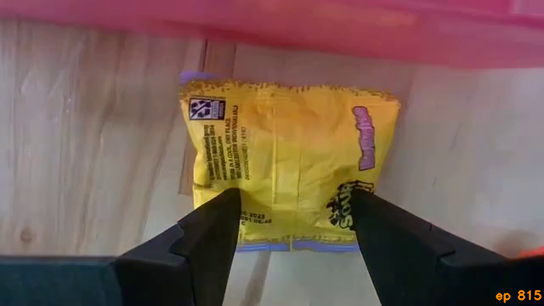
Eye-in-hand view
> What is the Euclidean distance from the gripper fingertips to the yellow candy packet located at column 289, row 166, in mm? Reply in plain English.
Looks like 19 mm.
